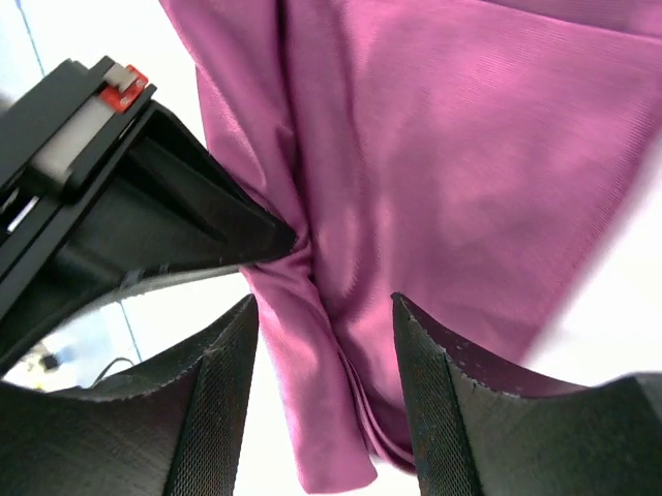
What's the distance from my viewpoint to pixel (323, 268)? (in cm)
around 19.0 cm
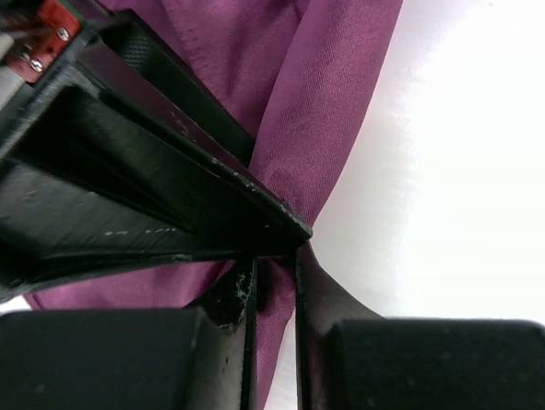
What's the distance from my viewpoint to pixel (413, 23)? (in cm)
around 12.8 cm
